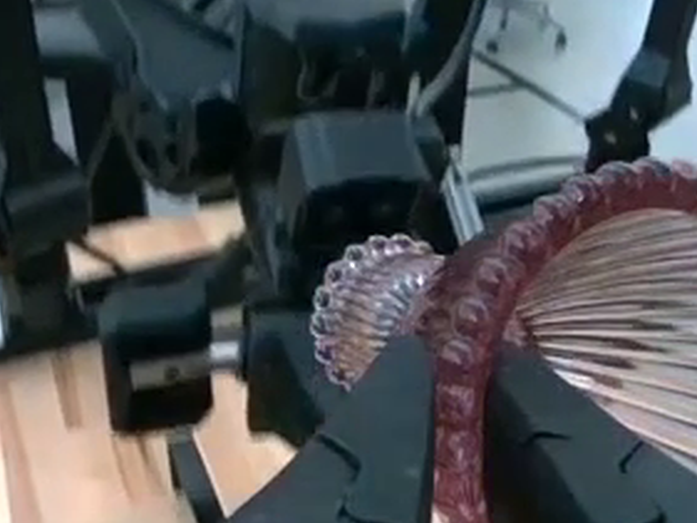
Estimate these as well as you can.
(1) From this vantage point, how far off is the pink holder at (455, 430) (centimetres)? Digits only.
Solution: 9.6
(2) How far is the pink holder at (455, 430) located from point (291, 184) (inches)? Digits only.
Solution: 8.6
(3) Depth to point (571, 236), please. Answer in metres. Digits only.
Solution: 0.109
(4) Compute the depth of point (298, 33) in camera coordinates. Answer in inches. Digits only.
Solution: 12.9
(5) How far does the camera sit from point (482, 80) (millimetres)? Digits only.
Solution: 2979
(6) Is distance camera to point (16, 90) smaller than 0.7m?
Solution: yes
